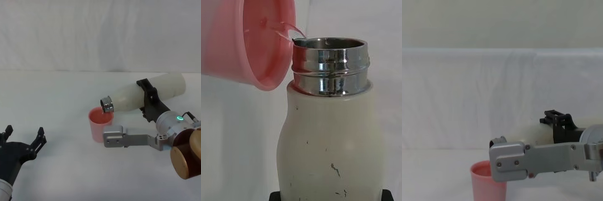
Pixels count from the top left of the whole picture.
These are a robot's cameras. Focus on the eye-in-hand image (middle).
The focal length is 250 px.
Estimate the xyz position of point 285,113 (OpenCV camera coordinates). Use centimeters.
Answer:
(-2.7, 2.2, 40.9)

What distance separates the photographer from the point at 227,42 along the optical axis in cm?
10.9

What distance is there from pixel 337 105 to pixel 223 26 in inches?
2.34

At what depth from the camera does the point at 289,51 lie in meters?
0.162

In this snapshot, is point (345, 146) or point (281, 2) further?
point (281, 2)

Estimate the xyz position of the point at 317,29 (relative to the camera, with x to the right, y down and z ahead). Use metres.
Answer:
(0.030, -0.127, 0.452)

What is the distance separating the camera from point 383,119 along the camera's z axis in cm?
40.8

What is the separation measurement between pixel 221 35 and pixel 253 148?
0.224m

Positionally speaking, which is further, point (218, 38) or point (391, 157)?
point (391, 157)

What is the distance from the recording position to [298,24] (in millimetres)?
419

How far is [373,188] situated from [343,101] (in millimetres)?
56

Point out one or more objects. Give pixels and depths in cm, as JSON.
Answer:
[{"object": "thermos", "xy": [330, 152], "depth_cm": 12.1}]

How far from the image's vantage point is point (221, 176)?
0.820 ft

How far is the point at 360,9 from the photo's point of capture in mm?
426

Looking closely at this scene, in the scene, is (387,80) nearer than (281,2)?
No

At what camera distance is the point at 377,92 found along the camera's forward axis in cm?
41.2

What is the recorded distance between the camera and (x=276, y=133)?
0.382 m

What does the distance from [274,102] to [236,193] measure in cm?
13.6
